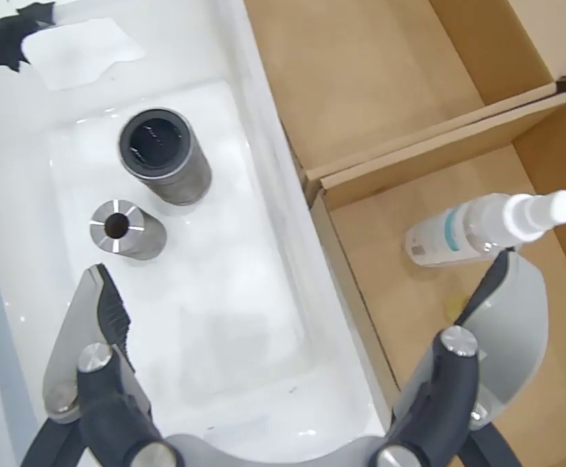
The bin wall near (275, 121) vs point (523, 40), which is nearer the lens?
the bin wall near (275, 121)

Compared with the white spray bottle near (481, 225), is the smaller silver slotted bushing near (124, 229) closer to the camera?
no

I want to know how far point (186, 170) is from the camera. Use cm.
around 22.5 centimeters

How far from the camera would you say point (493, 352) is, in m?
around 0.081 meters

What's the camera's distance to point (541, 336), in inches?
around 3.1 inches

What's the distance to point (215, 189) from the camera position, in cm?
around 28.6 centimeters

